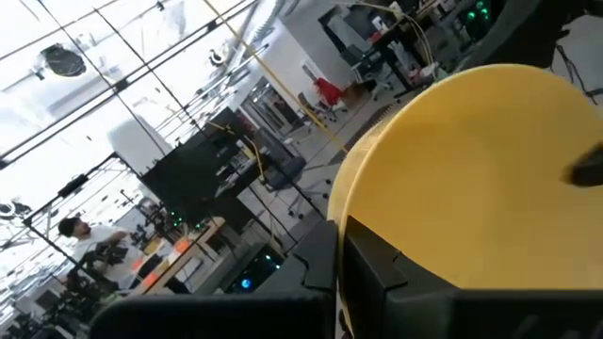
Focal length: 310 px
[request] quick check: the point at x=59, y=110 or the point at x=435, y=126 closer to cam?
[reply] The point at x=435, y=126.
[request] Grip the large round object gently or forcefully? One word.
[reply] Gently
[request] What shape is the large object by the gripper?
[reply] It is rounded, with a smooth curved rim.
[request] Distance from camera: which is greater, the point at x=252, y=112 or the point at x=415, y=250?
[reply] The point at x=252, y=112.
[request] What depth does the camera see the yellow bowl @ x=480, y=179 at, in m?
[reply] 0.13 m.
[request] Depth reading at the point at x=140, y=90, in m?
[reply] 3.37 m.
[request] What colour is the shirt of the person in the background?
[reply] White
